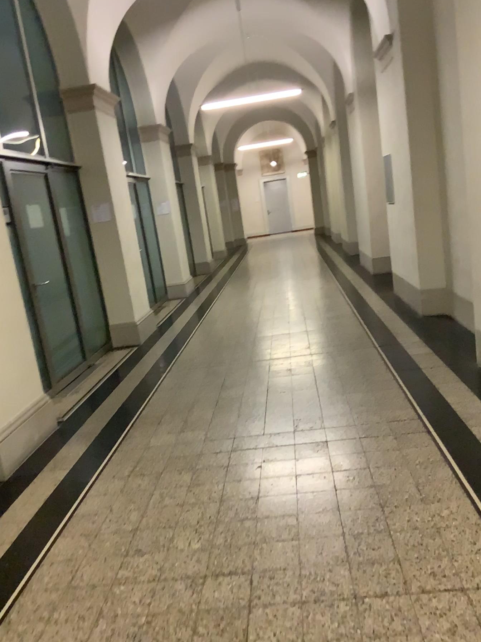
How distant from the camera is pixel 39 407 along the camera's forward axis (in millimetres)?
4202

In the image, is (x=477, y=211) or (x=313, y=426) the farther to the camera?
(x=477, y=211)

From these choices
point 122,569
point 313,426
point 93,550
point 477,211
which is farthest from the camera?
point 477,211

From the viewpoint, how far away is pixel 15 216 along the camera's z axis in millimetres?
4365

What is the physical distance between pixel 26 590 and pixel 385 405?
2489 mm

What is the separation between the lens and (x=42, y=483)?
3.49m

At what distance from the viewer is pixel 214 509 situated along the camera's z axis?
290 cm

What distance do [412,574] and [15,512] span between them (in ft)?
7.00

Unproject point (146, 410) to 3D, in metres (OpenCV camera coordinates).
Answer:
(-0.74, 0.71, 4.54)

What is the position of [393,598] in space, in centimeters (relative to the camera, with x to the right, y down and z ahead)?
(57, 102, 210)

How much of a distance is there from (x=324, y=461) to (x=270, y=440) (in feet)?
1.61

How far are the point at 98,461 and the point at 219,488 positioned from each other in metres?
1.00

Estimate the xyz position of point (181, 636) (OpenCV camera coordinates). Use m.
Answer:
(-0.21, 1.14, 2.07)

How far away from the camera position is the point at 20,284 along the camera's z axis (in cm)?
424

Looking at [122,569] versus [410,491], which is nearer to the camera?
[122,569]

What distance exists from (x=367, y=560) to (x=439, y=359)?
2.65 meters

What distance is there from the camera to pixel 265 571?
236 centimetres

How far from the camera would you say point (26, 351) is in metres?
4.17

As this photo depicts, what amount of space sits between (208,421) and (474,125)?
9.07 feet

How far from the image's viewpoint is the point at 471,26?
12.3 ft

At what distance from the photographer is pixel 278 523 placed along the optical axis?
8.86 ft

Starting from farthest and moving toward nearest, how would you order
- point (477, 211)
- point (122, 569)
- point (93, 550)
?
point (477, 211), point (93, 550), point (122, 569)
